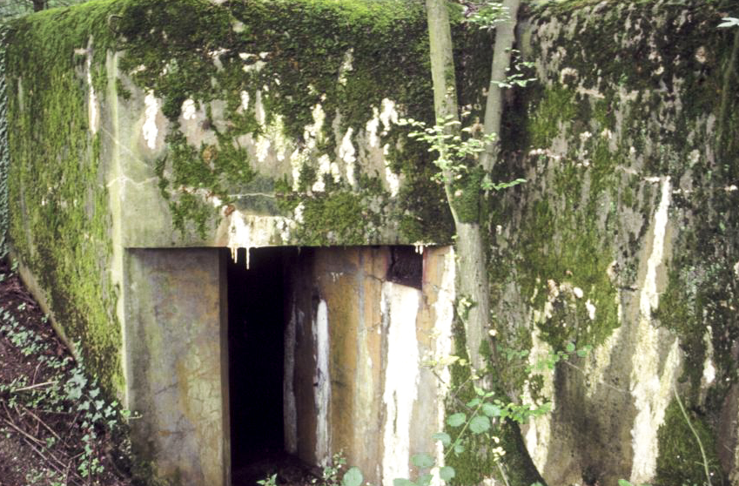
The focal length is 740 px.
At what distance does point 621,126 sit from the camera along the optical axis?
12.3 ft

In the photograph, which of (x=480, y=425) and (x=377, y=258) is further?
(x=377, y=258)

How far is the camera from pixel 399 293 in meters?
5.12

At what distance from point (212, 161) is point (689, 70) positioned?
2.59 m

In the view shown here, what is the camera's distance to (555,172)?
4.07 metres

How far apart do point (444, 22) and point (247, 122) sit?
4.16 feet

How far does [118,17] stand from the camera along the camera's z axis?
427 cm

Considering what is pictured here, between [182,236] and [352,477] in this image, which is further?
[182,236]

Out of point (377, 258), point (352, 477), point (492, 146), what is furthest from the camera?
point (377, 258)

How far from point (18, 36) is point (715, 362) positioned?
5.61 metres

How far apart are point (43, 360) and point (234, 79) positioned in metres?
2.54

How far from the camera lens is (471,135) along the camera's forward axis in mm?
4392

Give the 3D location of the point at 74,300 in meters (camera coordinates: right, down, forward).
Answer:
(-2.14, 0.42, 5.37)

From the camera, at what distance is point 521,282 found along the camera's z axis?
4.29 m

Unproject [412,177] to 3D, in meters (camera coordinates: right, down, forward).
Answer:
(0.26, -0.40, 4.58)

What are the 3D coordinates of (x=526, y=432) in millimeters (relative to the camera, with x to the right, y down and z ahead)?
(916, 1108, 4353)

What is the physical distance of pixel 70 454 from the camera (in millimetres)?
4781

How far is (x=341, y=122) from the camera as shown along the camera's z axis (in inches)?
176

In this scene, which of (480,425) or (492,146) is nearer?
(480,425)

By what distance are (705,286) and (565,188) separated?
894mm

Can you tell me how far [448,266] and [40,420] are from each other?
288 centimetres

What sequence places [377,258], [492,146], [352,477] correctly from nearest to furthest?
[352,477]
[492,146]
[377,258]

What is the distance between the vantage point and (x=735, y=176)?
133 inches
